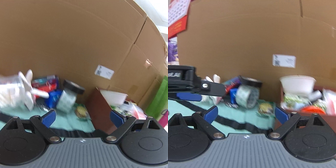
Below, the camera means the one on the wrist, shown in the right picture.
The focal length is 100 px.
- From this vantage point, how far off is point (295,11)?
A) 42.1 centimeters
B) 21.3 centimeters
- B
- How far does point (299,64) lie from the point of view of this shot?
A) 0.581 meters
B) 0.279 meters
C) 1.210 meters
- B
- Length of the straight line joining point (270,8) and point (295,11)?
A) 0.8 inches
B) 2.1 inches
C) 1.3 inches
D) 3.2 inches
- D
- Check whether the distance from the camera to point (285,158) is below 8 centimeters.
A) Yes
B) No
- A
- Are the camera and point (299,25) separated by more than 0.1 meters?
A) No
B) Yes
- B
